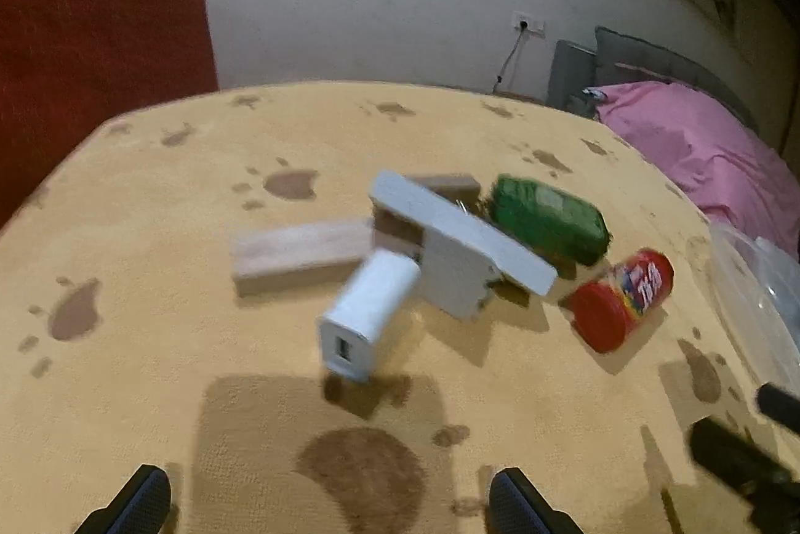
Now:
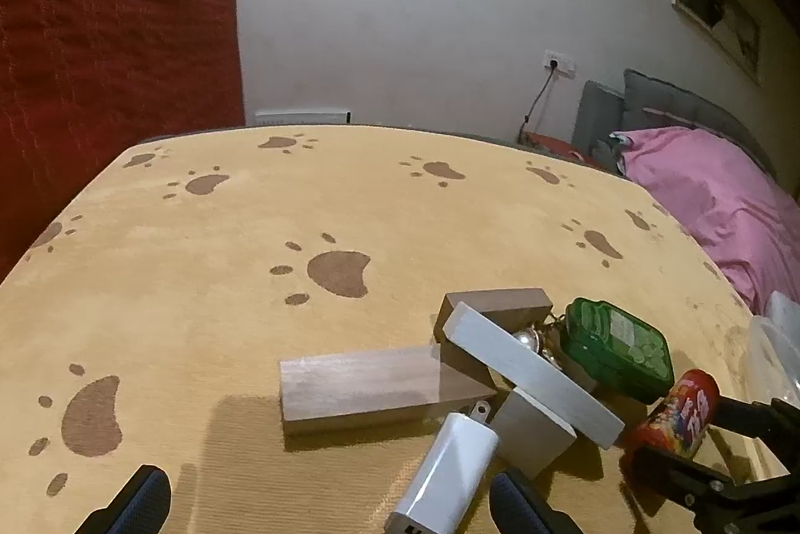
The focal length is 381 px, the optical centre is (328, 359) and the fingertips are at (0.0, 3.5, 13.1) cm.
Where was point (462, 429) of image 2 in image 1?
[386, 260]
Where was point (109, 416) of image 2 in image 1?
[89, 307]
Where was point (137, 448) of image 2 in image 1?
[112, 323]
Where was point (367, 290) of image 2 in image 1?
[315, 195]
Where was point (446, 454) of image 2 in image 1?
[370, 275]
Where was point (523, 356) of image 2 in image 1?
[441, 207]
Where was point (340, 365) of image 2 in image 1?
[282, 237]
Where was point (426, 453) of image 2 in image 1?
[352, 277]
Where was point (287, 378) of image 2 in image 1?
[236, 250]
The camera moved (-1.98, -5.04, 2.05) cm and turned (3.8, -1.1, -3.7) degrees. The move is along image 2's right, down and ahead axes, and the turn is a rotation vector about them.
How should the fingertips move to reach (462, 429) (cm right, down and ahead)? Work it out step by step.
Same point in image 1: (386, 260)
Lens distortion: small
Corrected for the turn = (386, 260) rotated by (-3.8, 1.1, 3.7) degrees = (398, 290)
Disparity in y = 290 - 429 = -139 px
Pixels from centre = 290 - 359 = -69 px
Depth = (focal length * move down - pixels from centre * move ahead) / disparity = (381 * (-5.04) - (-69) * 2.05) / (-139) = (-1920.24 - (-141.45)) / (-139) = -1778.79 / (-139) = 12.8 cm
Right of the camera ≈ 4.8 cm
Down from the camera ≈ 2.5 cm
From the fingertips = (right, down, depth) - fingertips = (4.8, 2.5, 12.8) - (0.0, 3.5, 13.1) = (4.8, -1.0, -0.3) cm
Is that point where the fingertips would close? maybe
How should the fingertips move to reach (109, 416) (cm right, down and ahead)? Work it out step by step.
Same point in image 1: (89, 307)
Lens distortion: too large to triangulate
Estimated depth ≈ 15.5 cm
Right of the camera ≈ -10.2 cm
Down from the camera ≈ 2.6 cm
From the fingertips = (right, down, depth) - fingertips = (-10.2, 2.6, 15.5) - (0.0, 3.5, 13.1) = (-10.2, -0.9, 2.4) cm
Is that point where the fingertips would close? no
